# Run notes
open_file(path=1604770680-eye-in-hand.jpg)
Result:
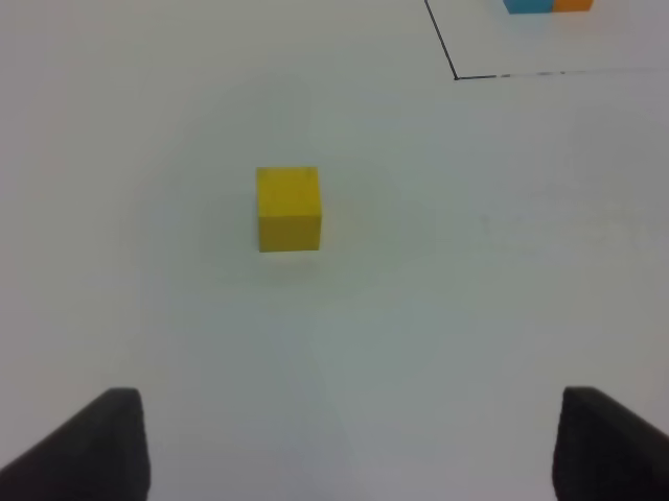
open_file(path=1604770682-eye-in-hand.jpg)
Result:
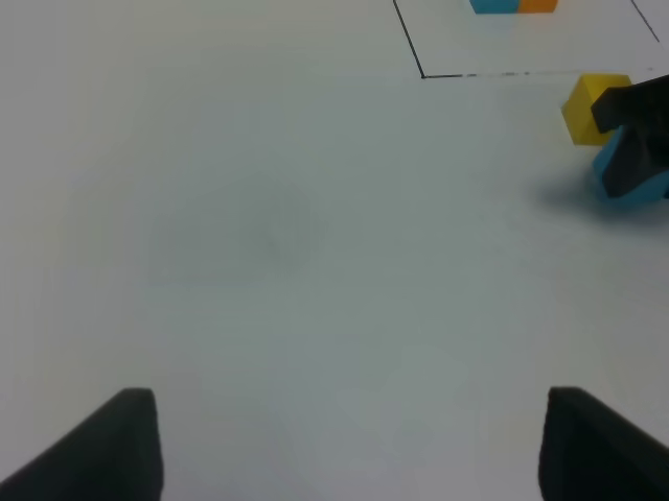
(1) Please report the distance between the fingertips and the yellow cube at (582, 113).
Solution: 17.2 inches
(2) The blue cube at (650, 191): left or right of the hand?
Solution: right
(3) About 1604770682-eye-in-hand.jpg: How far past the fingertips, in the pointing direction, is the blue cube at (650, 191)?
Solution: 12.5 inches
